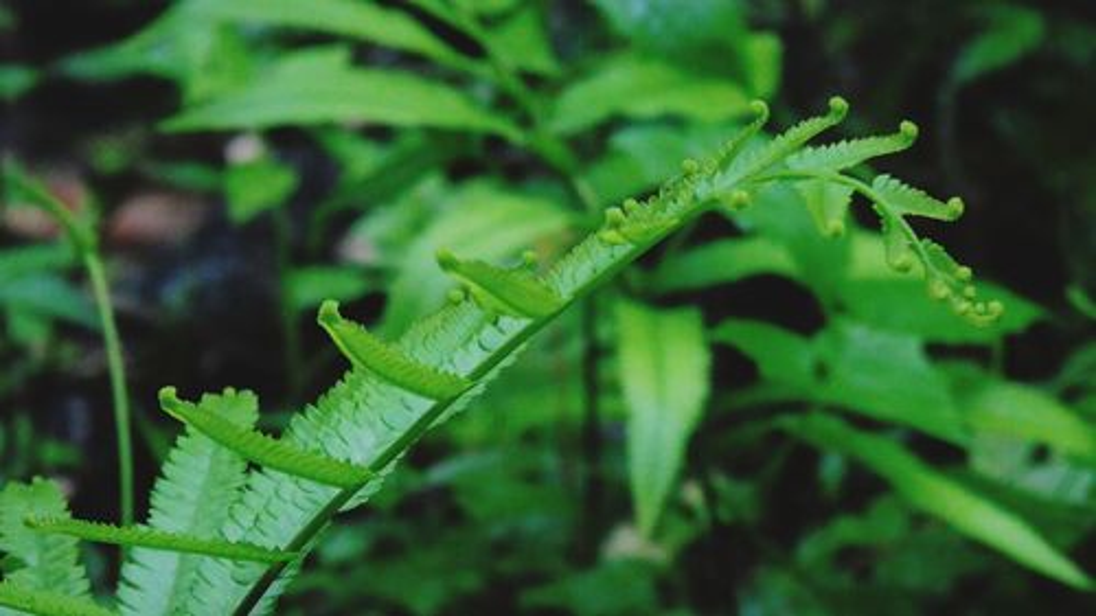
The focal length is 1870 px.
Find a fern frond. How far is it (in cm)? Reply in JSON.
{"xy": [476, 356], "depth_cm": 39.8}
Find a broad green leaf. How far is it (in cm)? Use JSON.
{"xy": [336, 97], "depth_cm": 72.0}
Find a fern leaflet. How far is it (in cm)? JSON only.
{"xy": [154, 540], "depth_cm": 38.0}
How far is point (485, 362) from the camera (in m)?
0.40
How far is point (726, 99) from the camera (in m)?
0.72
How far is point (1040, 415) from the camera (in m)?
0.68
